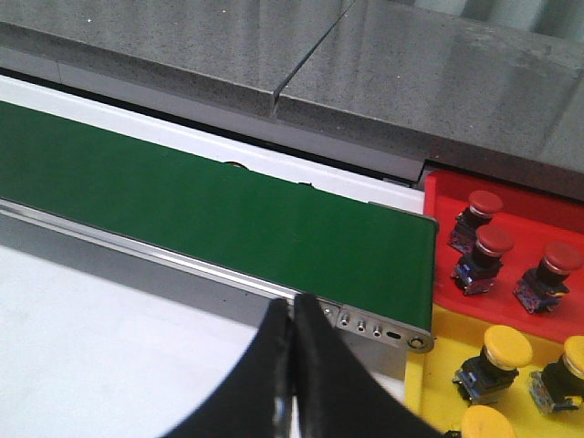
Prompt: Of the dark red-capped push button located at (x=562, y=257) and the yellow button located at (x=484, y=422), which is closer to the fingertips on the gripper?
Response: yellow button

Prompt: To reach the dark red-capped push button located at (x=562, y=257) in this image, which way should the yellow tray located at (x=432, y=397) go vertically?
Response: up

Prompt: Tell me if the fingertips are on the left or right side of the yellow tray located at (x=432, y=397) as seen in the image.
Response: left

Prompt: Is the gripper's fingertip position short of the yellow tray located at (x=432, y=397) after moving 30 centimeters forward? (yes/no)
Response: no

